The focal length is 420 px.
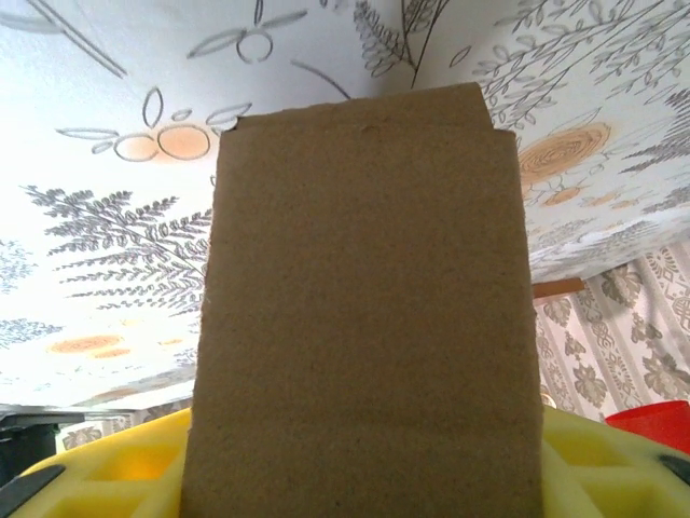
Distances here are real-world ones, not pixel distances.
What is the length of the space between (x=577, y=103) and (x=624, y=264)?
1.845 ft

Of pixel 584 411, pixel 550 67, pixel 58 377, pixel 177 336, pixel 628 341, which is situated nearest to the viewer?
pixel 550 67

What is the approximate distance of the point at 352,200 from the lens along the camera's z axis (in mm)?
66

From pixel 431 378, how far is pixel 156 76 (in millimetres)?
70

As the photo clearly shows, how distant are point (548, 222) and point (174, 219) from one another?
209 mm

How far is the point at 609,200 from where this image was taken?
9.26 inches

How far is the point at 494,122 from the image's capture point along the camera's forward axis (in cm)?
12.1

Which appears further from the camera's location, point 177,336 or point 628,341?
point 628,341

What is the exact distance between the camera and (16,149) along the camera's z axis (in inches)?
3.24

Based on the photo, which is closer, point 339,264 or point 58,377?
point 339,264

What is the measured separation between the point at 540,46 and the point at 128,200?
10.7cm

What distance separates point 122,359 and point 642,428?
0.499 m

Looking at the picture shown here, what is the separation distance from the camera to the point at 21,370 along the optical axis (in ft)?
0.832

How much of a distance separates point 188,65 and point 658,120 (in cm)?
15.9

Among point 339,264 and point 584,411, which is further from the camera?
point 584,411

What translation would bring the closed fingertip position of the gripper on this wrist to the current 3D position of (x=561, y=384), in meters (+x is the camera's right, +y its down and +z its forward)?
(0.380, 0.190, 0.656)

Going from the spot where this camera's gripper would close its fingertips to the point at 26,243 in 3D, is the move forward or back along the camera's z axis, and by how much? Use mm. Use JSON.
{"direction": "forward", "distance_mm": 22}

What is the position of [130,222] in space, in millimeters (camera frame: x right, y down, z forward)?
(-63, -11, 121)

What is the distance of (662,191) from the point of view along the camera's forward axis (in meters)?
0.248

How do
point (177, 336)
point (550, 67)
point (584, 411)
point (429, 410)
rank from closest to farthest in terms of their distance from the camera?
point (429, 410)
point (550, 67)
point (177, 336)
point (584, 411)

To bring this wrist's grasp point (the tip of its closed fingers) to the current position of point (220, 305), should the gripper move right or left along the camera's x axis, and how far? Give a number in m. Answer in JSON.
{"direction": "left", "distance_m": 0.021}

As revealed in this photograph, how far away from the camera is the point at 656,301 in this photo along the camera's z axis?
54.8 cm

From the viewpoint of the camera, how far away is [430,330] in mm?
62

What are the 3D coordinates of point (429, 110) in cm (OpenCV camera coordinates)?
(1.4, -2.5, 7.1)

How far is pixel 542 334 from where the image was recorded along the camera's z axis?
77.1 cm

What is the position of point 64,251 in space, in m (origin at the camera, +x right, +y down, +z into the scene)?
(-0.087, -0.002, 0.127)

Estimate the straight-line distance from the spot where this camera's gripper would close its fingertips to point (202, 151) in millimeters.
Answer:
70
